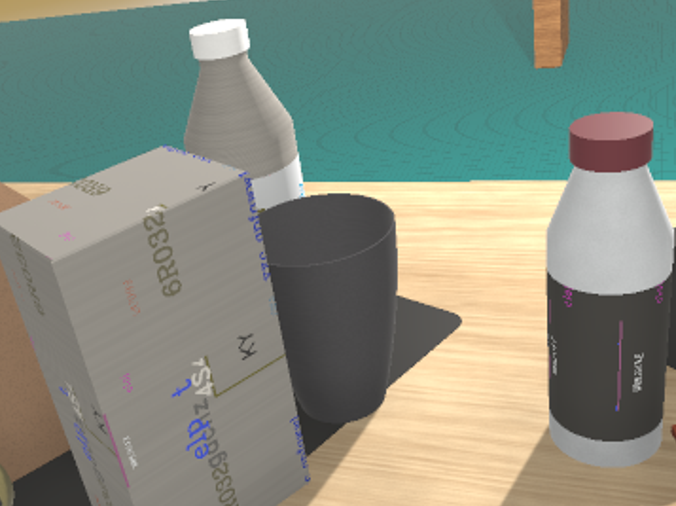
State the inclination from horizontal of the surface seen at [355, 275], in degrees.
88
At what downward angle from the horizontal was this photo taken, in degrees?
28
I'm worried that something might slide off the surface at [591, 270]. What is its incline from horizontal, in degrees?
90
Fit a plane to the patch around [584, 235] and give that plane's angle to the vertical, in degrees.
21
